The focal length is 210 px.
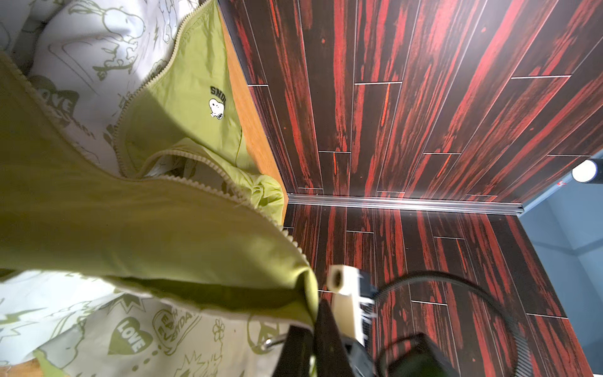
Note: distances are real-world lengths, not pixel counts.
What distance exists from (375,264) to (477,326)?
1.113 ft

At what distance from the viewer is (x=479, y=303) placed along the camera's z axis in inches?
27.31

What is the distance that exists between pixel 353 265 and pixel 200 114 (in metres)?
0.692

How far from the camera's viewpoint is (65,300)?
14.8 cm

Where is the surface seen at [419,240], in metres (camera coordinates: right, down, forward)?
(0.422, 0.175, 0.827)

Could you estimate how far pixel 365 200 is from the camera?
921 millimetres

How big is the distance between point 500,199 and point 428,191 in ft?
0.902

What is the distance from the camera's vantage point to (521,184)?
2.401 feet

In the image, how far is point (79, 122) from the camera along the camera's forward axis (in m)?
0.156

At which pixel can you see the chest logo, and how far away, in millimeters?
[217, 107], 339 millimeters

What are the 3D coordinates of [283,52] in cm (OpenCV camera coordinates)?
(-6.3, -30.1, 48.7)

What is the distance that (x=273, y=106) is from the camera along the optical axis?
0.609m

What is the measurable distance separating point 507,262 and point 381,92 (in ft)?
2.397

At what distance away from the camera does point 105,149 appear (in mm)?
179

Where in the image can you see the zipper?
(208, 189)

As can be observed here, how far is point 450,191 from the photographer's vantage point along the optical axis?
2.693 feet

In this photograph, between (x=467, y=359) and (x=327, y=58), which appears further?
(x=467, y=359)

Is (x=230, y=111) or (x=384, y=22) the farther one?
(x=384, y=22)

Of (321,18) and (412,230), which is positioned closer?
(321,18)
